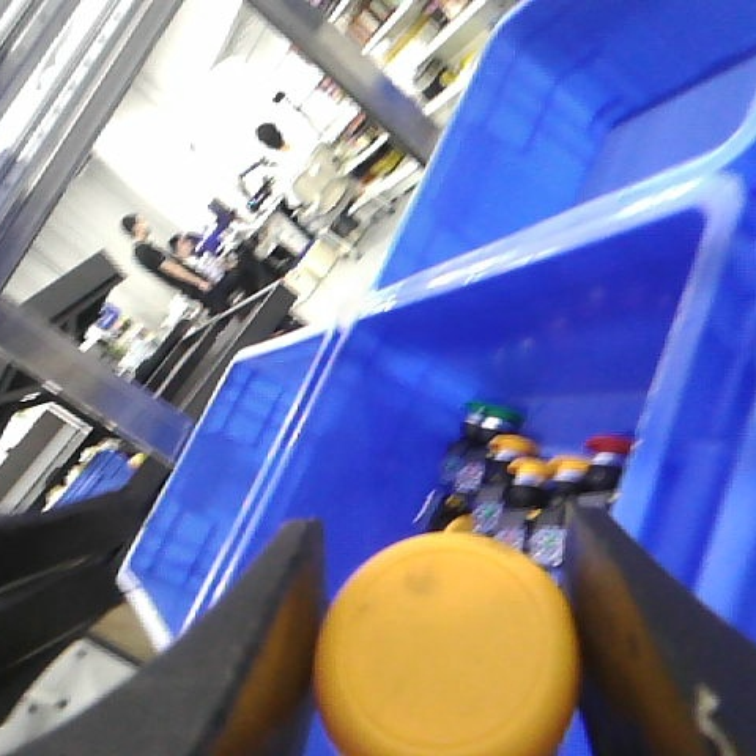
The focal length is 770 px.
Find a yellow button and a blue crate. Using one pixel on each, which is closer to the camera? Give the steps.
Yellow button: at (449, 663), depth ≈ 9.7 cm
Blue crate: at (311, 427), depth ≈ 63.1 cm
Depths: 9.7 < 63.1
Closer to the camera: yellow button
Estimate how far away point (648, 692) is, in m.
0.079
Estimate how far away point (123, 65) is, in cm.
106.6
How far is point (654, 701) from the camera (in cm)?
7.6
